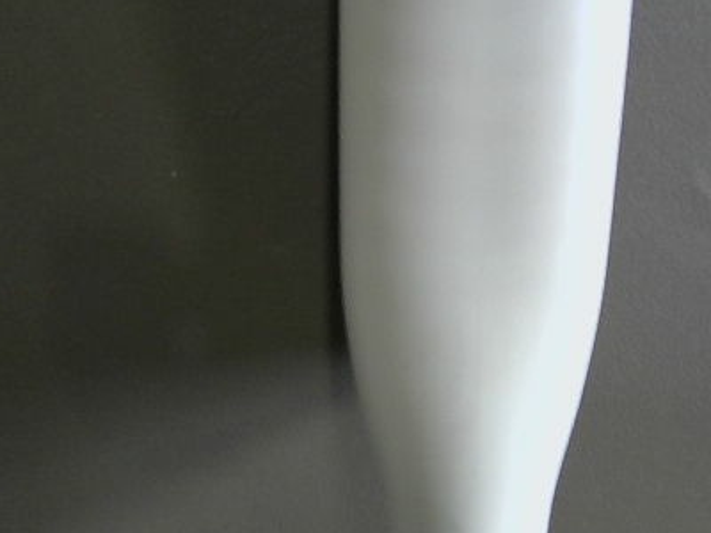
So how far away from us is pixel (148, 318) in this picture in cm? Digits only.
18.3
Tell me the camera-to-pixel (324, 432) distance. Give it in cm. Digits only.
18.9
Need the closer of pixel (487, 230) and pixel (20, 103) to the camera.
pixel (487, 230)
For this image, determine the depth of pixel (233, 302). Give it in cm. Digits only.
18.1
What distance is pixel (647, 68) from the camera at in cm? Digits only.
16.5
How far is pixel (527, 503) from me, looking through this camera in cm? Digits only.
12.0
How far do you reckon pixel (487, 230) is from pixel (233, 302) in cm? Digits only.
8.3
